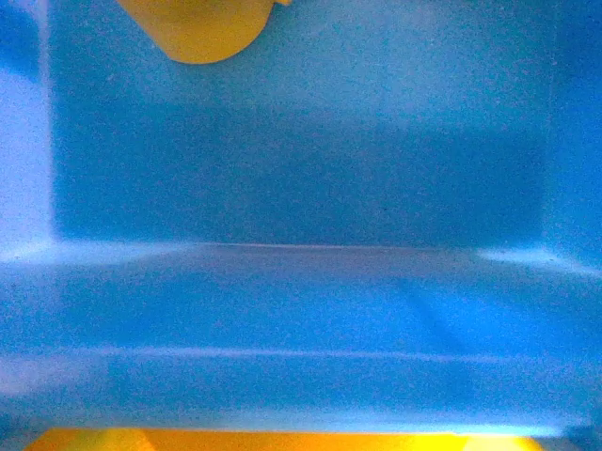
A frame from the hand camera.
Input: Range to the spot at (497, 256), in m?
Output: The spot at (497, 256) sits about 0.093 m away.
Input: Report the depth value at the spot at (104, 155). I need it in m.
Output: Roughly 0.092 m.
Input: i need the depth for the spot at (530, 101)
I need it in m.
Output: That's 0.090 m.
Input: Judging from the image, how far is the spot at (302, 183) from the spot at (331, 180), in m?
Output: About 0.007 m.
